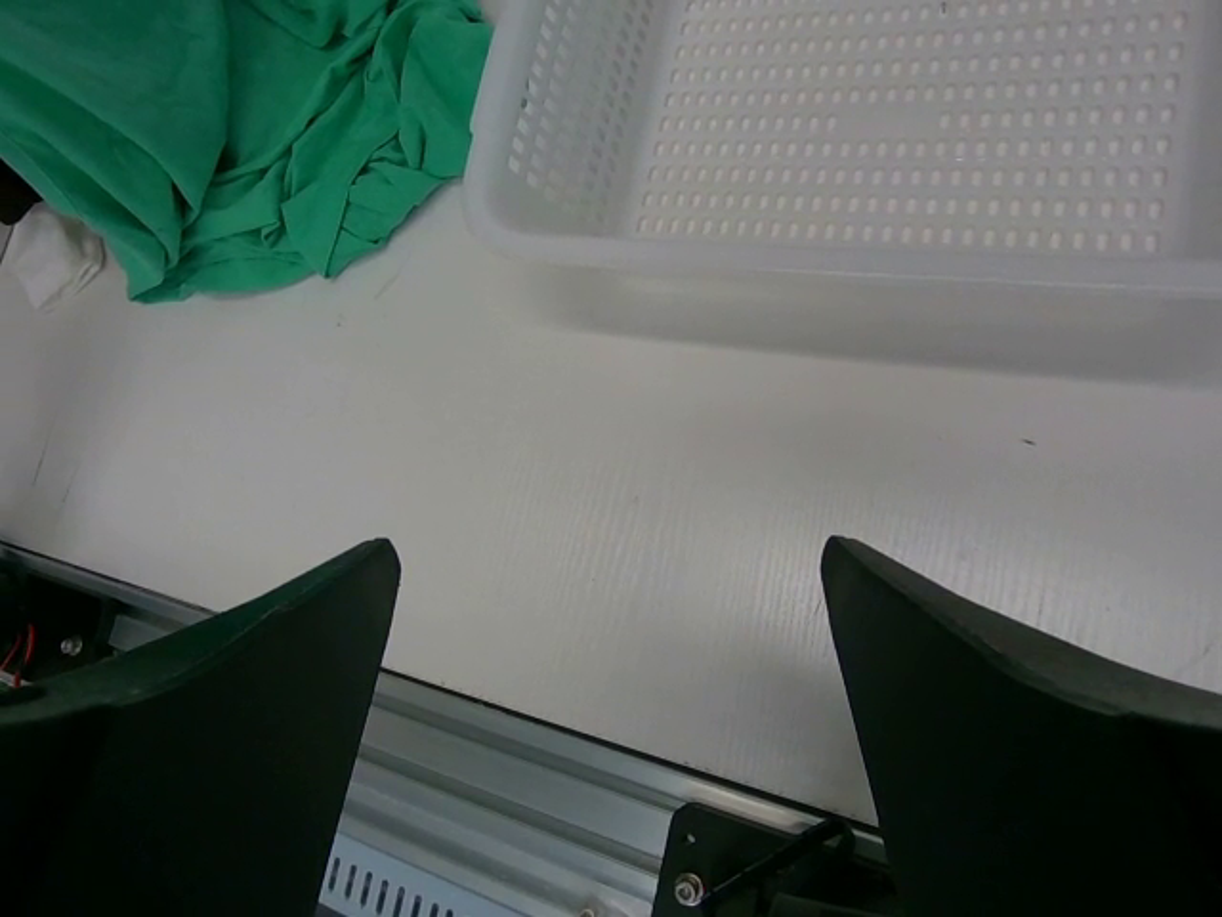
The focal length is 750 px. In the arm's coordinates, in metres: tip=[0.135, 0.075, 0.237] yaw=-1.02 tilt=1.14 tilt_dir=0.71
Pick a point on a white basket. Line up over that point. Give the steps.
White basket: pixel (1007, 142)
Where the gripper would land: (772, 608)
Offset right in the image: about 0.127 m
Offset up in the image: about 0.222 m
Image right, in the arm's axes = (cos(yaw), sin(yaw)) = (cos(-1.02), sin(-1.02)) = (0.523, -0.852)
Image up, in the arm's axes = (-sin(yaw), cos(yaw)) = (0.852, 0.523)
Move = offset right * image right + offset up * image up = 0.127 * (0.523, -0.852) + 0.222 * (0.852, 0.523) = (0.256, 0.008) m
Goal = tip + move = (0.135, 0.075) + (0.256, 0.008) = (0.391, 0.083) m
Length of the move = sqrt(0.256^2 + 0.008^2) = 0.256 m
Lined up already (within 0.02 m)? 0.256 >= 0.02, so no
